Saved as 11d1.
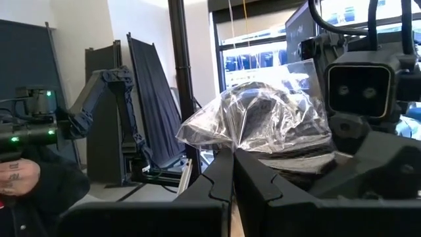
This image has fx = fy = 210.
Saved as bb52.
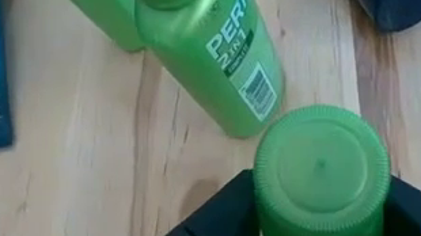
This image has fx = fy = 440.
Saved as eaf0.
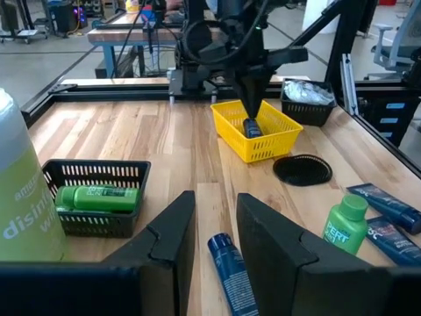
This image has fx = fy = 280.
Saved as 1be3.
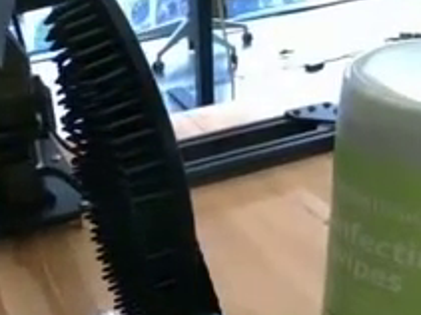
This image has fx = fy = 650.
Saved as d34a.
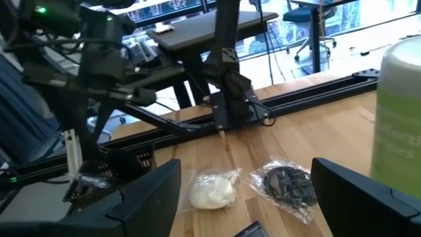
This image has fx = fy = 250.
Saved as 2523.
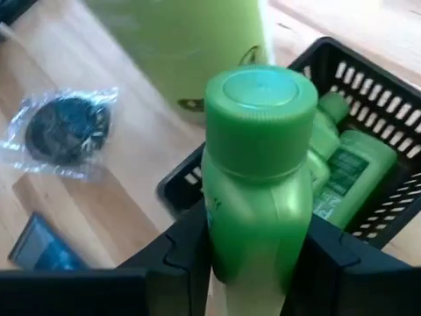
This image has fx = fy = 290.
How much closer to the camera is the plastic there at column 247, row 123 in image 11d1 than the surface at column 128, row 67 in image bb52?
8.8 centimetres
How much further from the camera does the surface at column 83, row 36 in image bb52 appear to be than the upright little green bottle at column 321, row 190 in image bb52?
15.3 centimetres
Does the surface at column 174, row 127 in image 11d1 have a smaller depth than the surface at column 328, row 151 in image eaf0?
no
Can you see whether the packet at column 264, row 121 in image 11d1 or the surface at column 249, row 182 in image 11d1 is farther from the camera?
the packet at column 264, row 121 in image 11d1
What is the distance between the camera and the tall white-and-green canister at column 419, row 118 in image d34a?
21.4 centimetres
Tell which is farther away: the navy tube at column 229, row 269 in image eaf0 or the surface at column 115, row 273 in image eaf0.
the navy tube at column 229, row 269 in image eaf0
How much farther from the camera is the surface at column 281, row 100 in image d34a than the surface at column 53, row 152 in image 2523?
34.0 centimetres
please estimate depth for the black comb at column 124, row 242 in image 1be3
11.3 centimetres
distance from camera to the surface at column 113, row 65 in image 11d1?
260.4 centimetres
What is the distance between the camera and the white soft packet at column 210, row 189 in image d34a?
39.8 centimetres
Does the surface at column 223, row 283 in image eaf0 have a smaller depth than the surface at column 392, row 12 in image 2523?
no
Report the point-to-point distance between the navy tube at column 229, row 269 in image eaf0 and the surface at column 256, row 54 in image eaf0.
29.7 centimetres
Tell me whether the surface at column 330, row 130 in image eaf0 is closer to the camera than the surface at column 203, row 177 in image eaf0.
no
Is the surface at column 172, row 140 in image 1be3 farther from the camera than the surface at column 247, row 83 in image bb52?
no
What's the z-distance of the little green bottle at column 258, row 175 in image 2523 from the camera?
5.7 centimetres
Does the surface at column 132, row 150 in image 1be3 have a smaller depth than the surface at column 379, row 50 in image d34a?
yes
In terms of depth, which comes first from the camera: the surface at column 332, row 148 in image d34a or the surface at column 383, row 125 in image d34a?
the surface at column 383, row 125 in image d34a
